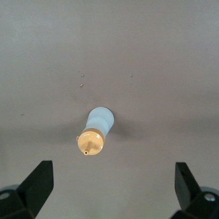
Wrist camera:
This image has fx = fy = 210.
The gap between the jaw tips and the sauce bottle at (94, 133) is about 10.1 in.
